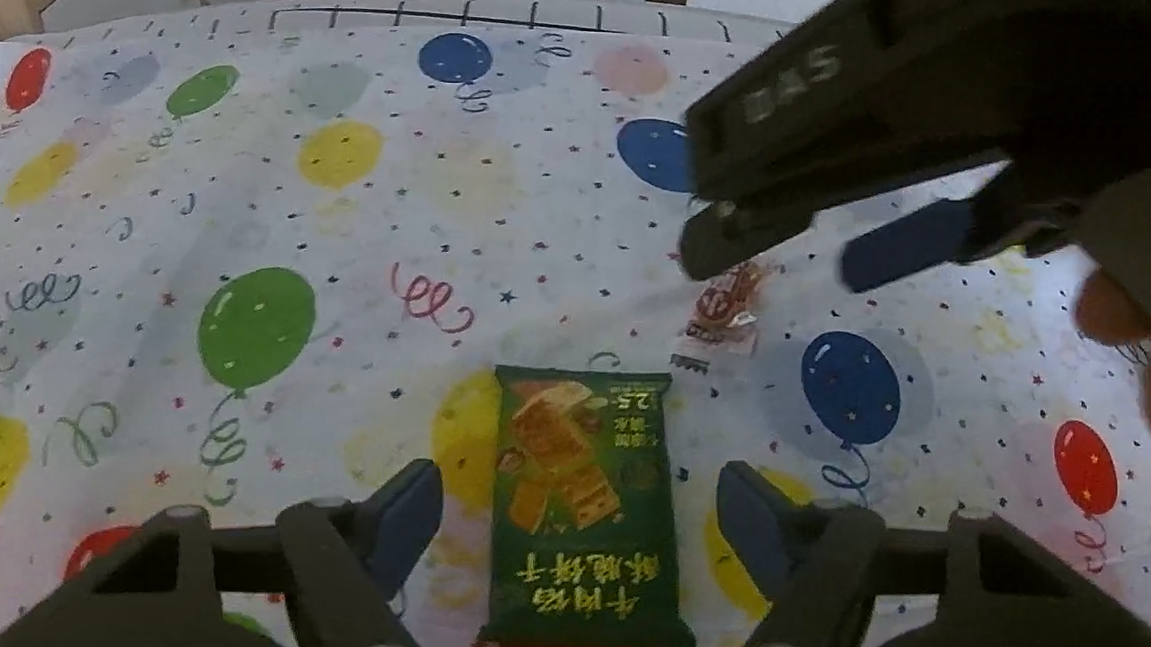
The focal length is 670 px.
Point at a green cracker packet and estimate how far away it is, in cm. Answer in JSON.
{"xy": [585, 537], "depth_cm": 15.7}
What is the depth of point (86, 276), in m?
0.20
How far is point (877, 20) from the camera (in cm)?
8.0
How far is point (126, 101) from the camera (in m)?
0.28
